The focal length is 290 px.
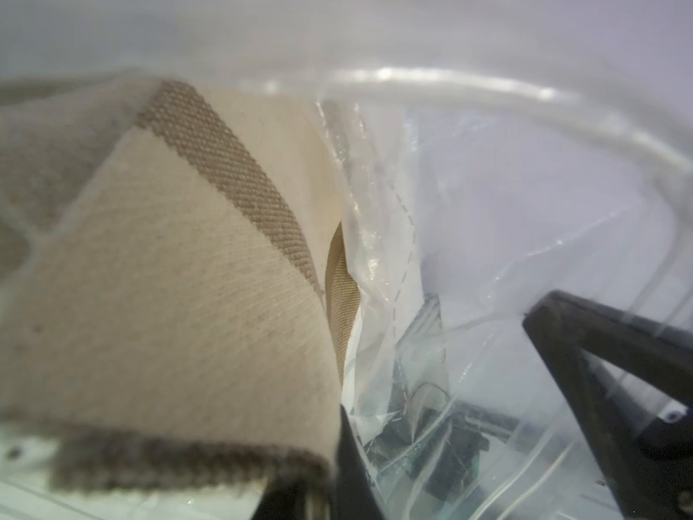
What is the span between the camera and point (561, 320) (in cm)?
13.5

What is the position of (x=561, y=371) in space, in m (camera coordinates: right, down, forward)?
(0.093, 0.045, 0.135)

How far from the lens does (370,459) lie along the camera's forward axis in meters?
0.37

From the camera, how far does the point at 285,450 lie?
0.06 m

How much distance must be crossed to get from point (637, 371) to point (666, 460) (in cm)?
3.3

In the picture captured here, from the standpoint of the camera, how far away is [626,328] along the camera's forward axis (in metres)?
0.12

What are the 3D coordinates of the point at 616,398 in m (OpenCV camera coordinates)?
(0.108, 0.052, 0.128)

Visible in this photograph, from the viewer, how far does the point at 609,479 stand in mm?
123

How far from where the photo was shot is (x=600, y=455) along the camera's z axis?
125 millimetres

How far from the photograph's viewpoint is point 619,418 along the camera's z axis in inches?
4.92

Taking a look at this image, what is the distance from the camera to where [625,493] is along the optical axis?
4.67 inches

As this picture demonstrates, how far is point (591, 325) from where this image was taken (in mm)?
128

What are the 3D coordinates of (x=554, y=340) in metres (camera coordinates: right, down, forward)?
(0.092, 0.033, 0.138)

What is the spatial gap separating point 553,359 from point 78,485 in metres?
0.17
